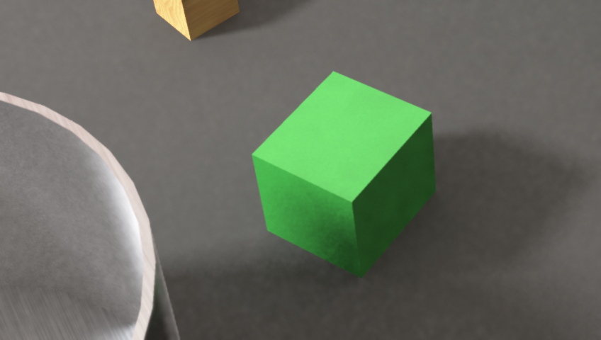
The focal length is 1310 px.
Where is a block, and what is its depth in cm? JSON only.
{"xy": [346, 172], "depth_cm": 42.6}
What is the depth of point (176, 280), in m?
0.455
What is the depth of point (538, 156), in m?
0.475
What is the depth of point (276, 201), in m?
0.447
